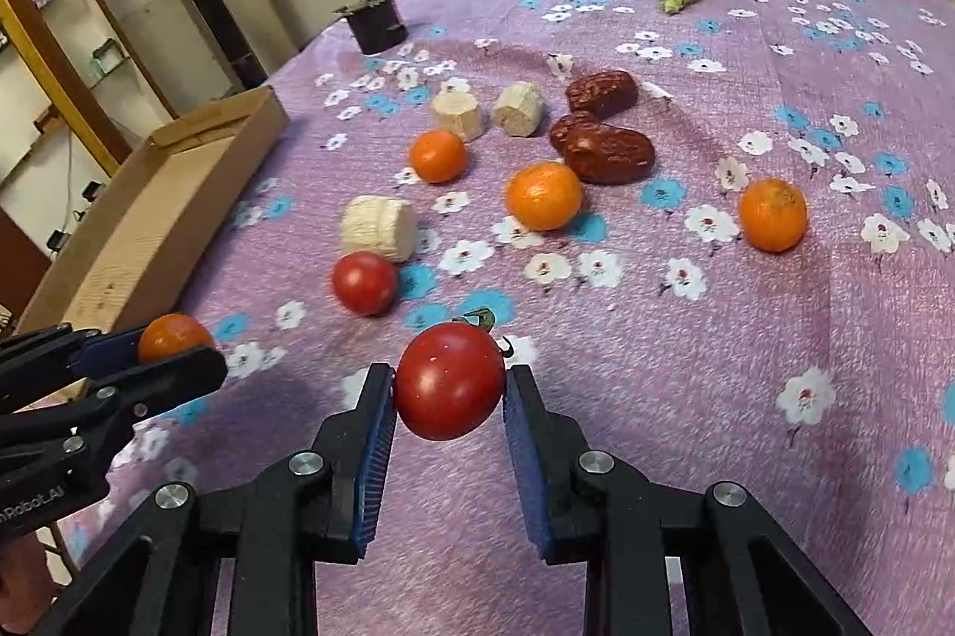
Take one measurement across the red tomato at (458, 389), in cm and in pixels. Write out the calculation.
Real span ≈ 2.9 cm
Endpoints: (428, 328), (477, 427)
Apparent span = √((477 - 428)² + (427 - 328)²) = 110 px
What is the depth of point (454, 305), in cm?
20.5
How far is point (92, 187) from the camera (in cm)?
158.9
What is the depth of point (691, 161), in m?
0.215
